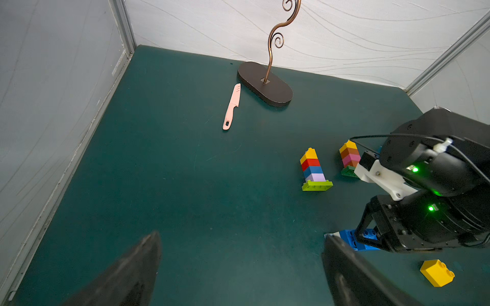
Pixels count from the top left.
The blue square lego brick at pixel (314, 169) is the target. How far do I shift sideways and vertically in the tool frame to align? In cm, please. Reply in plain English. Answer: In the end effector's frame, pointing the fingers straight at the blue square lego brick at pixel (314, 169) calls for a shift of 17.2 cm to the right and 13.9 cm down.
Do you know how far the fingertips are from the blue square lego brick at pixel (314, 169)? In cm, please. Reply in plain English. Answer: The gap between the jaw tips and the blue square lego brick at pixel (314, 169) is about 35.9 cm.
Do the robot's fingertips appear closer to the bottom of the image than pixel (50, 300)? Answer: No.
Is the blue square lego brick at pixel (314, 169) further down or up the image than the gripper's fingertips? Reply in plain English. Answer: In the image, the blue square lego brick at pixel (314, 169) appears further up.
